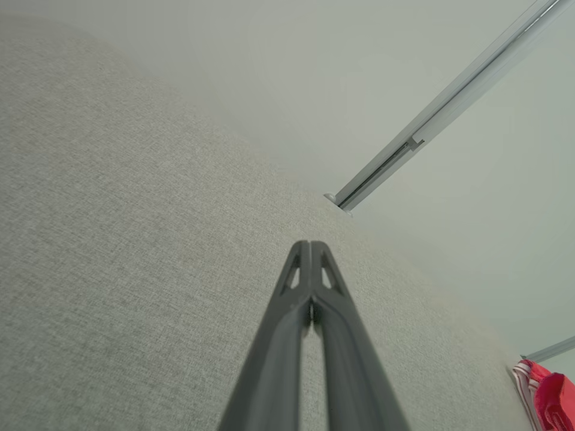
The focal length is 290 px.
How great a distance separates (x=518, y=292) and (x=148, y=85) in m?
1.139

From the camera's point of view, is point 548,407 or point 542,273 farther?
point 542,273

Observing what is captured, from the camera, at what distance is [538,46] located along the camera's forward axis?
55.0cm

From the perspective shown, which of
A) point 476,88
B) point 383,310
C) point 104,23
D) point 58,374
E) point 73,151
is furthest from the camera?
point 104,23

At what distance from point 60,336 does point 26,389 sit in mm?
27

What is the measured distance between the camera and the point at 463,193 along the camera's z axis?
2.428ft

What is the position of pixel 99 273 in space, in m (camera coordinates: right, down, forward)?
(-0.114, 0.036, 0.186)

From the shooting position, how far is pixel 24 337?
14.7cm

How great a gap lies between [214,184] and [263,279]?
4.51 inches

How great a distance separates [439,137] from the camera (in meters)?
0.680

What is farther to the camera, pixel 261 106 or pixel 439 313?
pixel 261 106

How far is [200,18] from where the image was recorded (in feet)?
2.113

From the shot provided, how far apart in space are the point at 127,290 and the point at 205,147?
0.205m

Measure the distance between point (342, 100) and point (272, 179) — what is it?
0.392 metres

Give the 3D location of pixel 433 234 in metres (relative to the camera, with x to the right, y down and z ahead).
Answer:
(0.429, 0.055, 0.822)

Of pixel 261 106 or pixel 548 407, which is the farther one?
pixel 261 106

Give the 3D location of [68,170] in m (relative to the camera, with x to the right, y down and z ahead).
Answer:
(-0.155, -0.032, 0.222)

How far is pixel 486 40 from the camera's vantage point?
56.9cm

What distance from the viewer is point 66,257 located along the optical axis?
0.182m

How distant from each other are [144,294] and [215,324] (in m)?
0.050

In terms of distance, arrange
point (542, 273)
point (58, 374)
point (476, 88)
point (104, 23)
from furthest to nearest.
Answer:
1. point (542, 273)
2. point (104, 23)
3. point (476, 88)
4. point (58, 374)

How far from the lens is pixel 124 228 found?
0.216 m

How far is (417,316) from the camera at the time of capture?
14.79 inches
